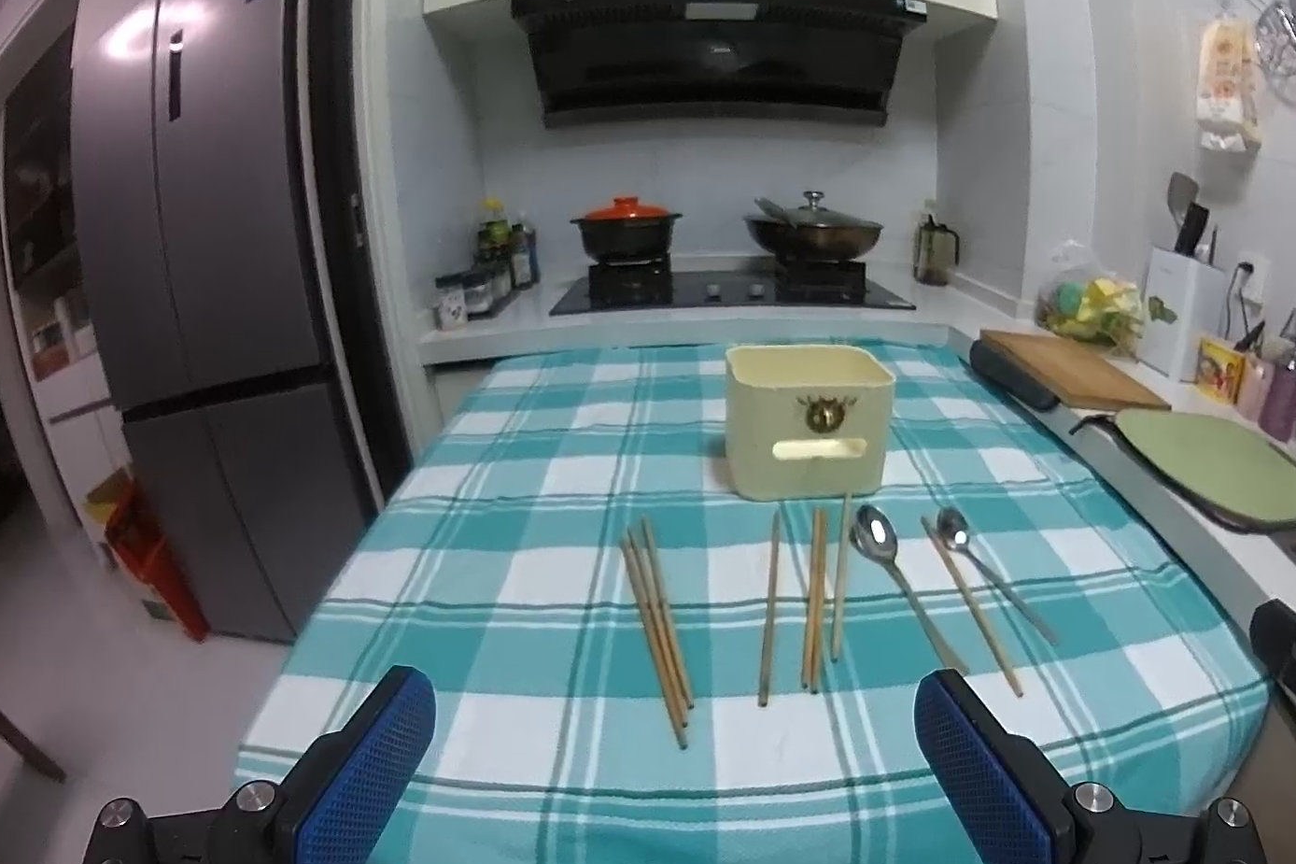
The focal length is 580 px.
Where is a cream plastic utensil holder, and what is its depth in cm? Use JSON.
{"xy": [808, 411], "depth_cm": 52.8}
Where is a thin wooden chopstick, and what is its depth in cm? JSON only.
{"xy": [631, 567], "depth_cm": 49.7}
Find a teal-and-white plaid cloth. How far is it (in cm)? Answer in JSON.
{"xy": [797, 854], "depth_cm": 26.8}
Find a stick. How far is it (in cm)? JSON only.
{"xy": [767, 647], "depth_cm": 40.4}
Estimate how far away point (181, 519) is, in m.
1.168
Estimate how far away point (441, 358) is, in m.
1.023
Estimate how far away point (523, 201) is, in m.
1.375
